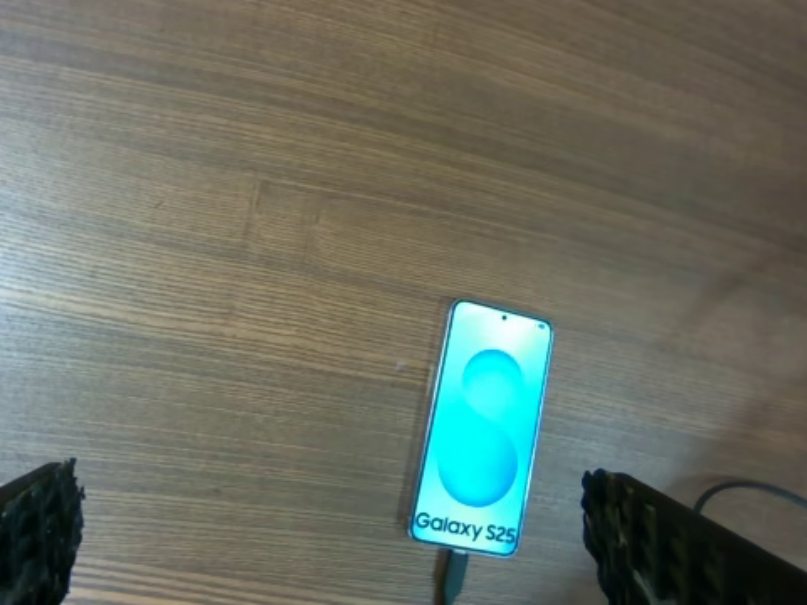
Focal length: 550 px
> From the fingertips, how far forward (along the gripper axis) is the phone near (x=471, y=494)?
170mm
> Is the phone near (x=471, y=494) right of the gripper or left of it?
right
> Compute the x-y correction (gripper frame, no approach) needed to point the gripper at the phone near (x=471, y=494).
76mm to the right, 173mm down
